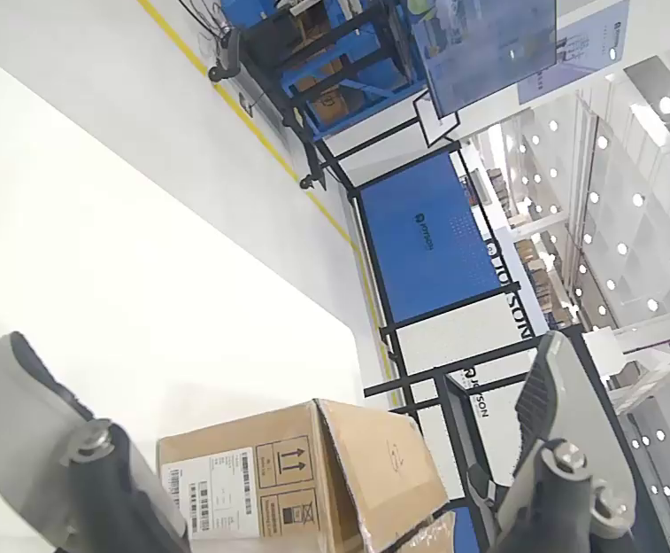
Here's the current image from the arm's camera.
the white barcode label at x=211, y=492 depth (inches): 11.3
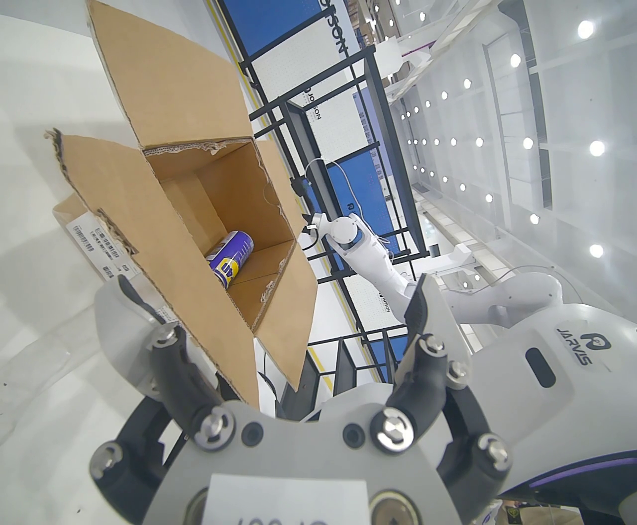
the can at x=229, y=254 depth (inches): 17.6
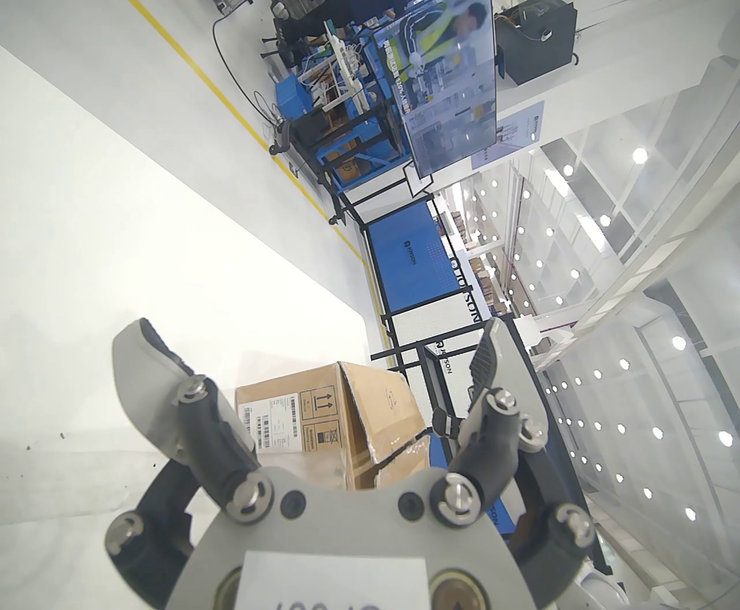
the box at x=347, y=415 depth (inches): 10.8
